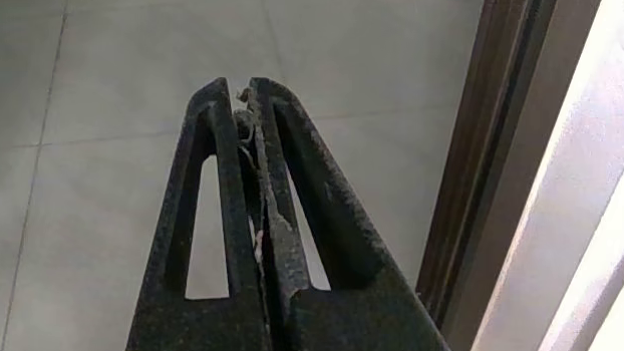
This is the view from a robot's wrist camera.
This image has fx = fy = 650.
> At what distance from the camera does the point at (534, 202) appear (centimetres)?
The point at (534, 202) sits about 71.0 cm away.
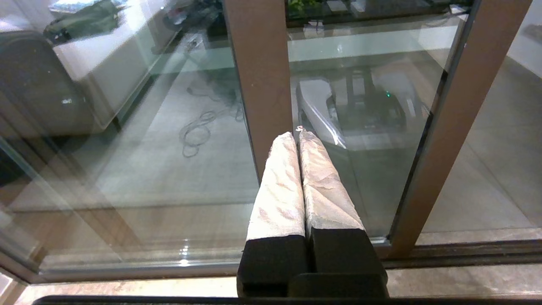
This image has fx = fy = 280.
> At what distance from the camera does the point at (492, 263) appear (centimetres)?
The point at (492, 263) sits about 98.1 cm away.
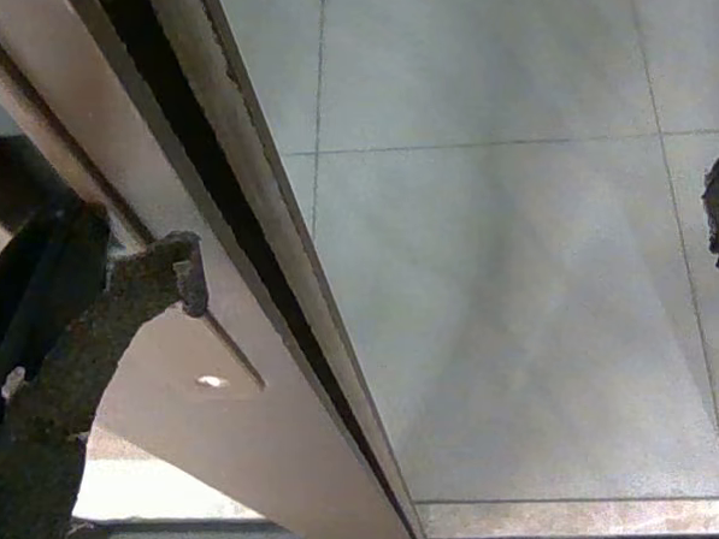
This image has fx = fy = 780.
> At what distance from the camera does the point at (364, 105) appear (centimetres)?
The point at (364, 105) sits about 148.6 cm away.
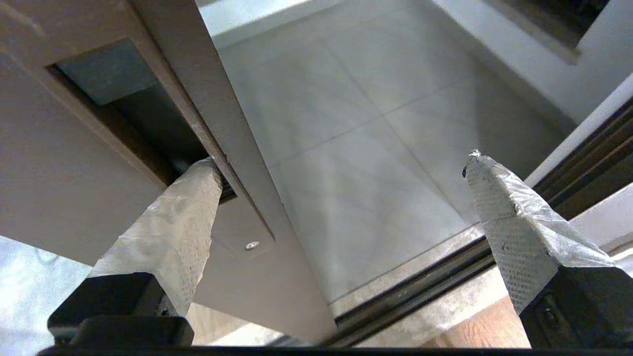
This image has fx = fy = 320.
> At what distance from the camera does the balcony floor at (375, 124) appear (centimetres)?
The balcony floor at (375, 124) sits about 150.7 cm away.
